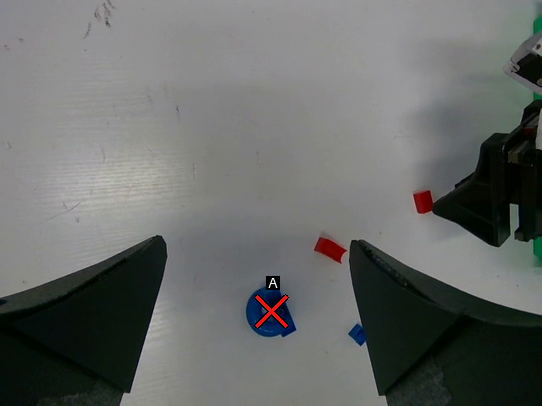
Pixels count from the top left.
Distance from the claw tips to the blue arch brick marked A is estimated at 19 centimetres.
